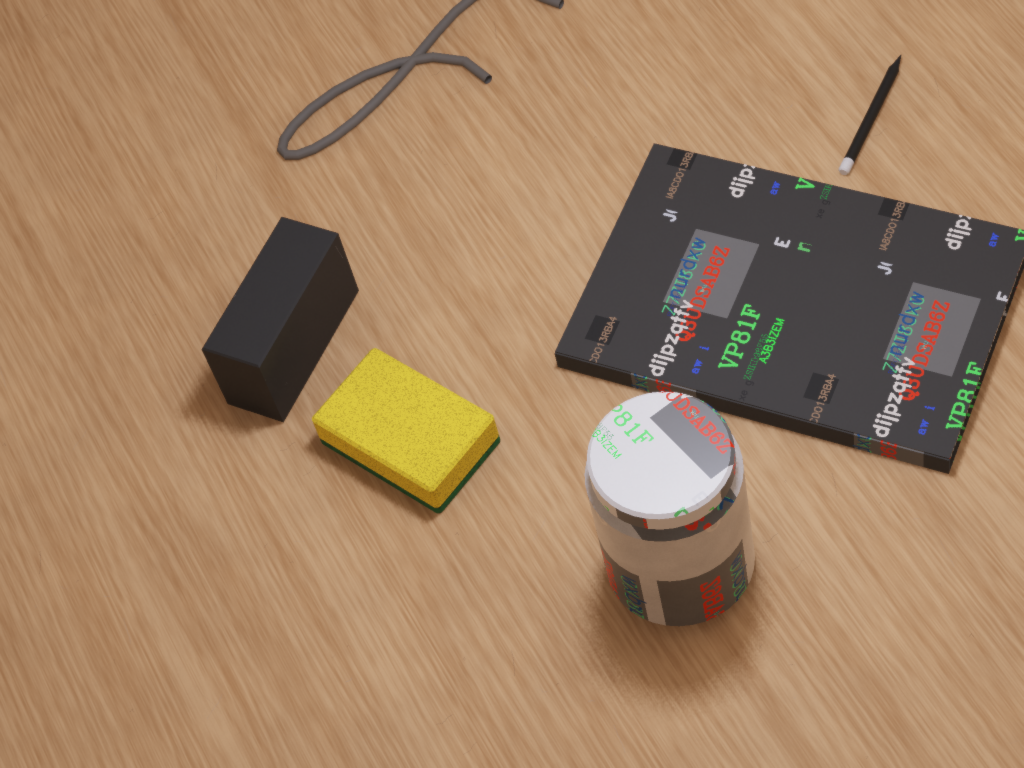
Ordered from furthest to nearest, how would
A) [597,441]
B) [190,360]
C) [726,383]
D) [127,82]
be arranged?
[127,82] → [190,360] → [726,383] → [597,441]

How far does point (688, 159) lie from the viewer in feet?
4.699

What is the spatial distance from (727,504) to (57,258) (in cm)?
53.1

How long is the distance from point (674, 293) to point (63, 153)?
17.61 inches

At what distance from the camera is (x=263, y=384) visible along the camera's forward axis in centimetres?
135.4

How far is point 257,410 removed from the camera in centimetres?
139.0

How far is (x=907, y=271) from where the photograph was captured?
1.361 metres

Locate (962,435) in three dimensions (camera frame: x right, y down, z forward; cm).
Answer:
(26.2, 3.0, 131.1)

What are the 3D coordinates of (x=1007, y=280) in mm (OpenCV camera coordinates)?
(296, -62, 1346)

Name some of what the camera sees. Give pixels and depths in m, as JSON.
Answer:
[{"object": "pen", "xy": [869, 118], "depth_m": 1.439}, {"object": "sponge", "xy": [406, 430], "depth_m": 1.338}]

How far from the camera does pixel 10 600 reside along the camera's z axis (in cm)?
135.0

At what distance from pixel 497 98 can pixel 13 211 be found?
334mm

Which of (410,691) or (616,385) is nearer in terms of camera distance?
(410,691)

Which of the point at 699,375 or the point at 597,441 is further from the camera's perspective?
the point at 699,375

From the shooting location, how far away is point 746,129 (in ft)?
4.786

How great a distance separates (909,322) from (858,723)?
0.254 metres

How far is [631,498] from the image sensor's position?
117.8 cm

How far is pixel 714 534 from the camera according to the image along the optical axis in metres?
1.194
